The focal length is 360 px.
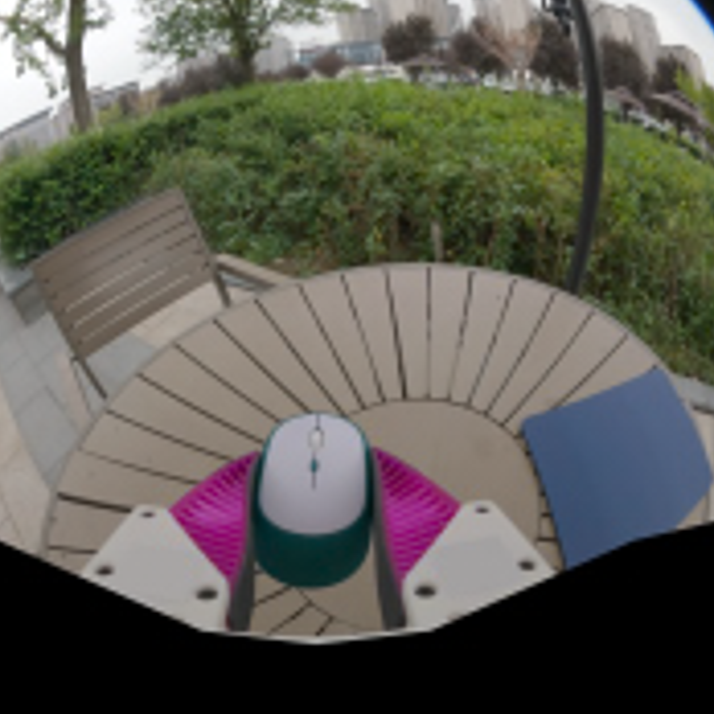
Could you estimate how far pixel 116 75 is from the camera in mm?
2715

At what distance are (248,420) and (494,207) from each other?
1.381 metres

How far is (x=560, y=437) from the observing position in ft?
1.028

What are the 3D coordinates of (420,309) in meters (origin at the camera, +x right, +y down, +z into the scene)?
(0.088, -0.063, 0.487)

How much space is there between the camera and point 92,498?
0.936ft

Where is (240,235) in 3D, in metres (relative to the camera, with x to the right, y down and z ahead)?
(-0.744, -0.773, 2.128)

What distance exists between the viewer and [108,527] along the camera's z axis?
265 millimetres

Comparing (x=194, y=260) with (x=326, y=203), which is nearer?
(x=194, y=260)

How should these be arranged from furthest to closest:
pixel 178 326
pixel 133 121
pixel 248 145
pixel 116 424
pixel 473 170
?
pixel 133 121, pixel 248 145, pixel 178 326, pixel 473 170, pixel 116 424

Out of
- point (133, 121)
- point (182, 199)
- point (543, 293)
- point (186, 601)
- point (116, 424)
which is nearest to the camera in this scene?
point (186, 601)

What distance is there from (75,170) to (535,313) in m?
3.210

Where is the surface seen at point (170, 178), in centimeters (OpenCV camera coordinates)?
(-130.5, -124.9, 206.1)

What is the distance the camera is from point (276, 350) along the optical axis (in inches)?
17.56

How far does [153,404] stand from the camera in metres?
0.388

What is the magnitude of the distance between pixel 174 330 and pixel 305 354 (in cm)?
157.0

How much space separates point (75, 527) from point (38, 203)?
2.943 m

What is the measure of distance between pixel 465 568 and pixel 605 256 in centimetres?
167.1

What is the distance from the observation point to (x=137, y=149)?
92.76 inches

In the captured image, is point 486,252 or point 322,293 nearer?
point 322,293

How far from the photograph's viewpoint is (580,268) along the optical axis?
772 mm

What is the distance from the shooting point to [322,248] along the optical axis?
6.396 feet

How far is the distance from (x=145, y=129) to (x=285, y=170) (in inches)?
69.23

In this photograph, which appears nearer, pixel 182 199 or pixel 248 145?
pixel 182 199
